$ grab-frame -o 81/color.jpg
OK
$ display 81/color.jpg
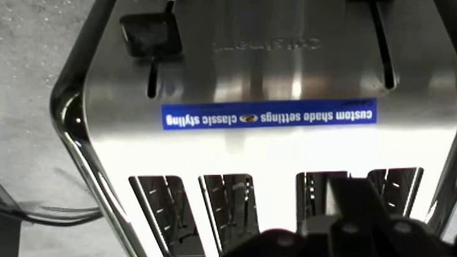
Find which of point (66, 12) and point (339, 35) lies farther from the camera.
point (66, 12)
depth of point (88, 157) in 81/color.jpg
approximately 30.1 cm
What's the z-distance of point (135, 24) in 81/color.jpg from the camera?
approximately 27.1 cm
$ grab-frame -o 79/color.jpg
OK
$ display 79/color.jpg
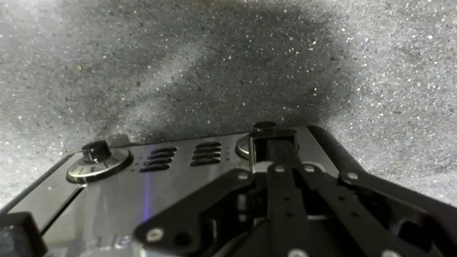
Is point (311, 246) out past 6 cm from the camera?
yes
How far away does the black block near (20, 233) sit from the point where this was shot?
approximately 11.6 cm
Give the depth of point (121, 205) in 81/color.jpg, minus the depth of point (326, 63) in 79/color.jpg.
9.9 cm
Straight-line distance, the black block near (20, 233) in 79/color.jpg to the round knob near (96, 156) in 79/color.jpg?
approximately 9.3 cm
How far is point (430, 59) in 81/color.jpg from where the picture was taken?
approximately 26.3 cm
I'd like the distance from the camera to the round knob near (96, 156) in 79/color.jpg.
approximately 20.5 cm
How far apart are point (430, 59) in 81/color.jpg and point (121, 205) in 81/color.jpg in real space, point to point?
approximately 22.4 cm
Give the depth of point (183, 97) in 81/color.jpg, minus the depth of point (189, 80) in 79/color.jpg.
3.9 cm
